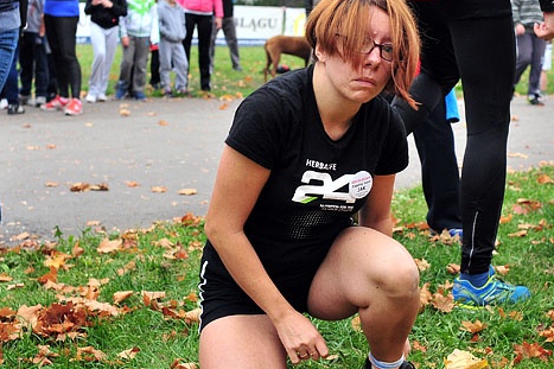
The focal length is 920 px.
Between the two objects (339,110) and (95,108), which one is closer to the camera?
(339,110)

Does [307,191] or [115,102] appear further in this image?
[115,102]

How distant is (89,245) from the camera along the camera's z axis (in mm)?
5272

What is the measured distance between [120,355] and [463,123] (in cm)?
787

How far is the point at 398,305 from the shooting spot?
2.87 metres

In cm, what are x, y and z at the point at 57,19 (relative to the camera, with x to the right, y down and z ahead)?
(-280, -211, 1194)

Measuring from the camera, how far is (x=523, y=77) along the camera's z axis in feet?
60.3

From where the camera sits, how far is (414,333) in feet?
12.2

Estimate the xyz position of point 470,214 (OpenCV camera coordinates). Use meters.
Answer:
(0.85, 0.13, 4.04)

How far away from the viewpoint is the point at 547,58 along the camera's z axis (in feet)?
45.5

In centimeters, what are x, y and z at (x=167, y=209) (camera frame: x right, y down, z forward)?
(-74, 17, 637)

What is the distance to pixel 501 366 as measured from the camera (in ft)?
11.0

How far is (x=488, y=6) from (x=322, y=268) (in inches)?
59.0

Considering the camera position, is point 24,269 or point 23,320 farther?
point 24,269

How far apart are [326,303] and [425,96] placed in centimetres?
170

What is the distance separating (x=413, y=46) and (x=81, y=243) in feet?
9.80

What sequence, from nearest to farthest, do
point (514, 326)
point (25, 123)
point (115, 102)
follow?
point (514, 326) < point (25, 123) < point (115, 102)

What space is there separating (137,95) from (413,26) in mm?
11344

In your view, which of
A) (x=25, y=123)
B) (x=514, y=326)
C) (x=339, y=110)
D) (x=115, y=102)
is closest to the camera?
(x=339, y=110)

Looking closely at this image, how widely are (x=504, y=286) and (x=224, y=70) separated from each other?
1596 cm

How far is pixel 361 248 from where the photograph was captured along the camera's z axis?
9.71ft

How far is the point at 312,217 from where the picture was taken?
299 centimetres

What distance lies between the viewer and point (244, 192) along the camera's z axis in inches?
110
